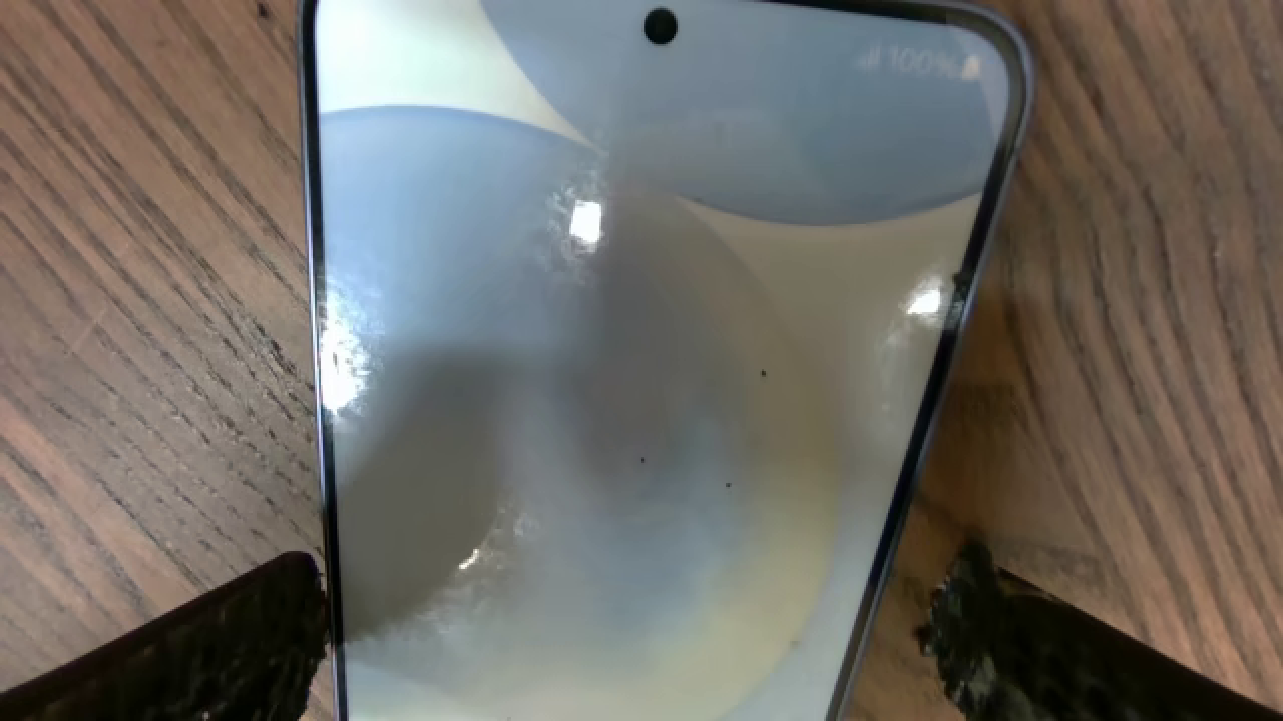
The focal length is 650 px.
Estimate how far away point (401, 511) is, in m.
0.095
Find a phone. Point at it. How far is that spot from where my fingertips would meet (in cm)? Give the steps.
Where the fingertips would meet: pixel (637, 591), depth ≈ 9.5 cm
Phone: pixel (656, 199), depth ≈ 7.8 cm
Forward = object depth - fingertip depth = 7.8 - 9.5 = -1.7 cm
Right of the fingertips ≈ 0.2 cm
Down from the fingertips ≈ -5.3 cm
Straight-line distance = √(forward² + right² + down²) = √((-1.7)² + 0.2² + (-5.3)²) = 5.6 cm
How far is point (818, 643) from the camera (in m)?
0.100
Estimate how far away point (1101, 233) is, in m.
0.082
